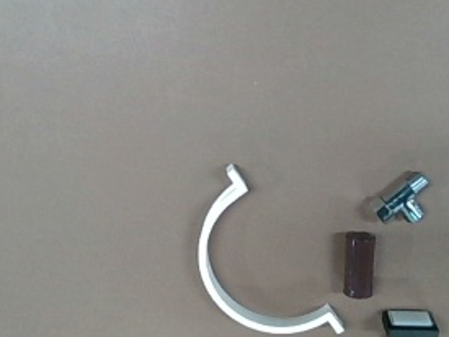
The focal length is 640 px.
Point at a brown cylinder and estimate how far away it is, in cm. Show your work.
Pixel: (360, 244)
Edge pixels: (358, 298), (360, 233)
Span in pixels = √((360 - 358)² + (298 - 233)²) = 65 px
Real span ≈ 6.5 cm
Depth = focal length × real span / span in pixels = 640 × 6.5 / 65 = 64.0 cm
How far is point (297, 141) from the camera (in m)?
0.62
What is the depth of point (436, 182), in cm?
62.4
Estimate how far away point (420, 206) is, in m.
0.62
